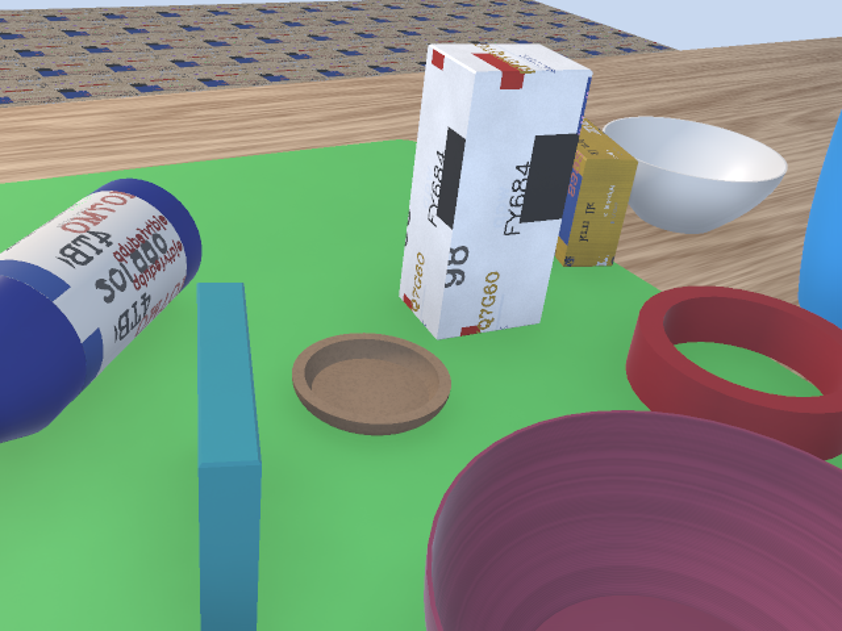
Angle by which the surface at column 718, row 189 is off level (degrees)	76
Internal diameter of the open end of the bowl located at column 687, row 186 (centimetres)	10.3
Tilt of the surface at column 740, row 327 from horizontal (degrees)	90
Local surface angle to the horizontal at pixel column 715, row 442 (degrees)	86
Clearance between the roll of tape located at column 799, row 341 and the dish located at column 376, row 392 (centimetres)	8.0
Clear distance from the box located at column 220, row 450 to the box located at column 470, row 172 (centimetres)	10.6
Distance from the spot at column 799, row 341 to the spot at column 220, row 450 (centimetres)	28.2
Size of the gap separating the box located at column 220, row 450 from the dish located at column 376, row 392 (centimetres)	2.5
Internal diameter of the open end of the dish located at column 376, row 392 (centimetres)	5.1
